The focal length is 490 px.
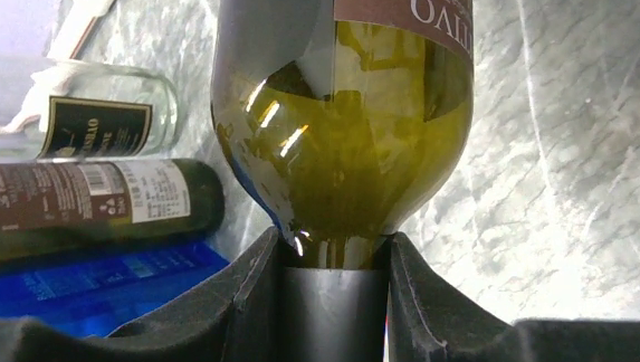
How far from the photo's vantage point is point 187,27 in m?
0.441

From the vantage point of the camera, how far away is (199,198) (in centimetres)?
39.5

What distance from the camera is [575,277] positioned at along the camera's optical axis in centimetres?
21.9

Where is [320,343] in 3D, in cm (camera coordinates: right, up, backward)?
(0.0, -3.8, -11.4)

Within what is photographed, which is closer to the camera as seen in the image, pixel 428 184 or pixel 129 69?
pixel 428 184

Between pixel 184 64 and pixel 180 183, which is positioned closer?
pixel 180 183

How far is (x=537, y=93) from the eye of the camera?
0.741ft

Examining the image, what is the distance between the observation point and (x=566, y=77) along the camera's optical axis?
0.708ft

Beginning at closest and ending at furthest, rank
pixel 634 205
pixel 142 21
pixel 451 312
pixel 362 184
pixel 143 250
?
pixel 451 312, pixel 362 184, pixel 634 205, pixel 143 250, pixel 142 21

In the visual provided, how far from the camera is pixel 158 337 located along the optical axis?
0.068 m

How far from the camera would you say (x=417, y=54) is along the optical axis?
11.1 cm

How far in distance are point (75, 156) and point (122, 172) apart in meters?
0.082

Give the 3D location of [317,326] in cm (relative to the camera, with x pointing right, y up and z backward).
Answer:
(0.0, -3.4, -11.4)

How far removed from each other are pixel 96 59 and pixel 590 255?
55.9 cm

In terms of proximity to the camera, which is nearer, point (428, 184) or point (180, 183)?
point (428, 184)

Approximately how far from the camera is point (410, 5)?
112 mm

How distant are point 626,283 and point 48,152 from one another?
404 millimetres

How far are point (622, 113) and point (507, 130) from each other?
53mm

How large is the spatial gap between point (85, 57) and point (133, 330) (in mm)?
606

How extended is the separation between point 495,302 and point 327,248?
164 millimetres

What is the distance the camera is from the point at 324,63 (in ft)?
0.358

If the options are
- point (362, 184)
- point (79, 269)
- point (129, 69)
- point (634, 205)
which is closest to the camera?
point (362, 184)

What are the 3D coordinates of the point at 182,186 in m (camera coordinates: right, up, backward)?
(-0.107, -0.004, -0.389)
